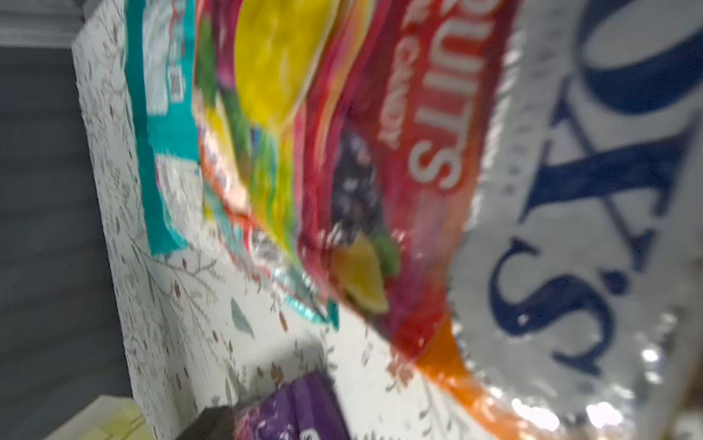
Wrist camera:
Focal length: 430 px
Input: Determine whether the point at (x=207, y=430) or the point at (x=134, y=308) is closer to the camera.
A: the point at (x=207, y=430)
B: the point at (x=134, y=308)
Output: A
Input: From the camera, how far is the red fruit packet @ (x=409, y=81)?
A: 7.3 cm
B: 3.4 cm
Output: A
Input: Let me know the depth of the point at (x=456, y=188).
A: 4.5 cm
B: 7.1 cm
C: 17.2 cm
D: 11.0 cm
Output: B
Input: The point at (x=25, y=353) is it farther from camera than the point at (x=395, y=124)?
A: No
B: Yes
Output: B
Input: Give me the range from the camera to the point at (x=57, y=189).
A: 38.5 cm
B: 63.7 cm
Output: B
